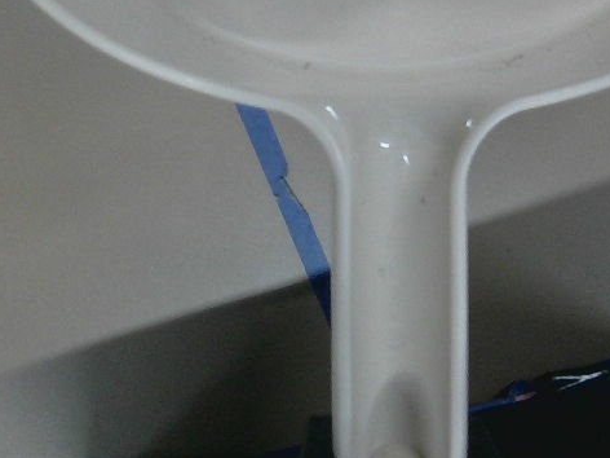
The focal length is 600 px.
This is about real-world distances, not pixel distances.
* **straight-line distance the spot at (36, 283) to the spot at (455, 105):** 19.5 centimeters.
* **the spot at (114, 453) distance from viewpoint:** 29.2 centimeters.
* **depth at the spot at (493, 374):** 25.6 centimeters.
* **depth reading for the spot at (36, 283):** 26.0 centimeters.
